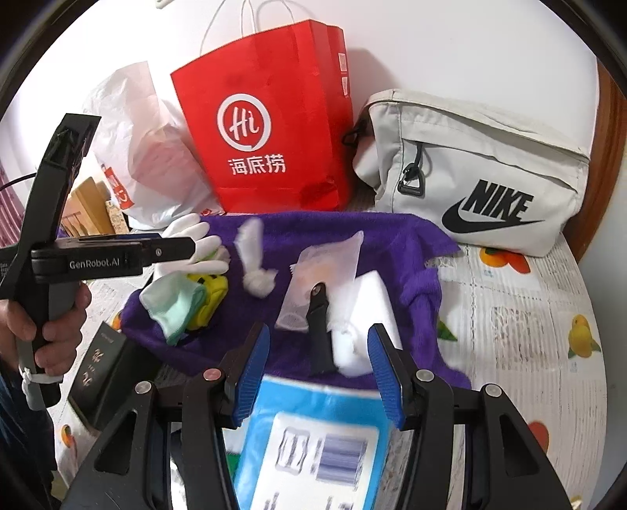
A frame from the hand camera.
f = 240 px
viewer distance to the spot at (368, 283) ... 8.0 in.
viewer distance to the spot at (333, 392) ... 5.3 in.
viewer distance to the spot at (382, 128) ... 9.5 in.
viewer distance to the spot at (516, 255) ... 10.0 in.
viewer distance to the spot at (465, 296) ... 9.1 in.
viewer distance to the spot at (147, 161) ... 11.5 in.
